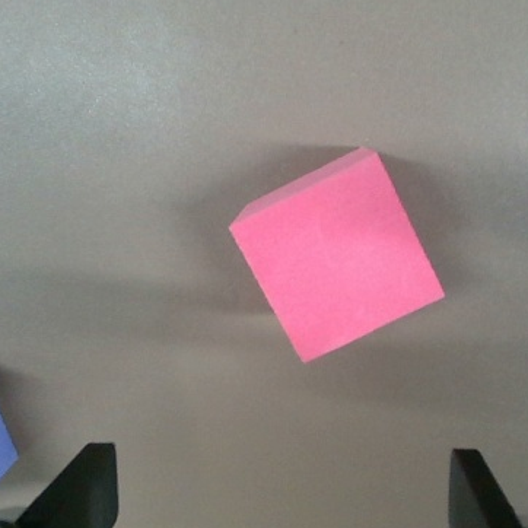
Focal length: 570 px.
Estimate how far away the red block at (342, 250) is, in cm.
20.5
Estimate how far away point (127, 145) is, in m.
0.253
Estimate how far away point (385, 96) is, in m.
0.250
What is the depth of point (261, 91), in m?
0.249
